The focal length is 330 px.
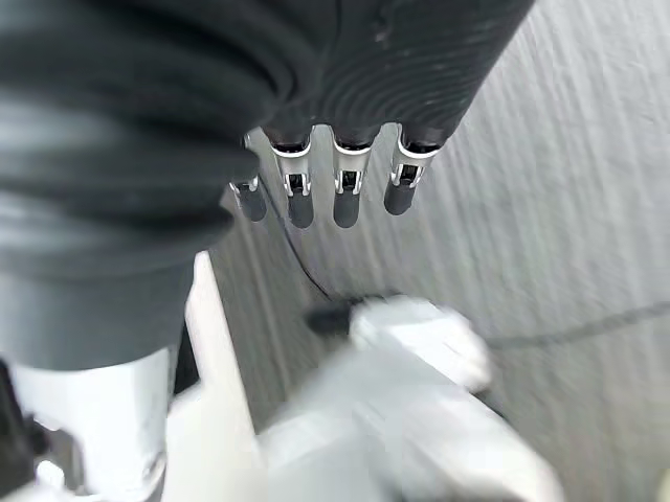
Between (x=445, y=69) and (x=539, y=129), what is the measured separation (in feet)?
2.090

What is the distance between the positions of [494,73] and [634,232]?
35.5 centimetres

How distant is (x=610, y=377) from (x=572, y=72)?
0.523 meters

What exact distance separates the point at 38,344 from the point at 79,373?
32mm

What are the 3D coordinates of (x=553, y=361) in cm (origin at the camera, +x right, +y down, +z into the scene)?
(41.3, 16.6, 58.8)

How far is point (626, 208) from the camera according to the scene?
548 millimetres

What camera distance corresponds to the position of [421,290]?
24.14 inches

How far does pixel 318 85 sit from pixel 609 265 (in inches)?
27.52

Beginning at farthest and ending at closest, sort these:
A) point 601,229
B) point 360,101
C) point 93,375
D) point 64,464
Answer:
point 601,229, point 64,464, point 93,375, point 360,101

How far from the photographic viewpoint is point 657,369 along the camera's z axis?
562 mm

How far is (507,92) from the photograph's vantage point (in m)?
0.561

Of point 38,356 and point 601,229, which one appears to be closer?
point 38,356

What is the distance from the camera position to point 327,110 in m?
0.073

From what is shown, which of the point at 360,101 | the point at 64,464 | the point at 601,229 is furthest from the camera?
the point at 601,229

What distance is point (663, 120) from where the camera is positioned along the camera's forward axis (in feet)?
1.730

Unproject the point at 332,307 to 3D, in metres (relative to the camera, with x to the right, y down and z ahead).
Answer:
(0.023, 0.078, 0.639)

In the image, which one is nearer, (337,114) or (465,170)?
(337,114)

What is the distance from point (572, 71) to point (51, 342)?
750 mm

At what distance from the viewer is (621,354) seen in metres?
0.569

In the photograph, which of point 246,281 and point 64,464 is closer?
point 64,464

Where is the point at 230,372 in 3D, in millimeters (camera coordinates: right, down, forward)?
(-159, 187, 587)

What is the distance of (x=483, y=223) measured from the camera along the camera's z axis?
58.5 cm

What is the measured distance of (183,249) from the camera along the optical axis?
0.066 meters
